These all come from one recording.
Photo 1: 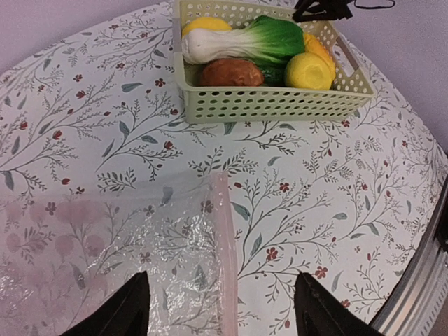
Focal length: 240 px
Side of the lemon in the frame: right.
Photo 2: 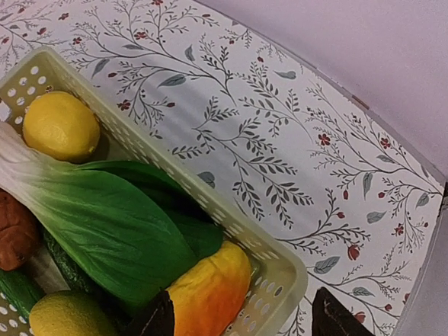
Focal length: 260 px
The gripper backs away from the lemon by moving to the right.
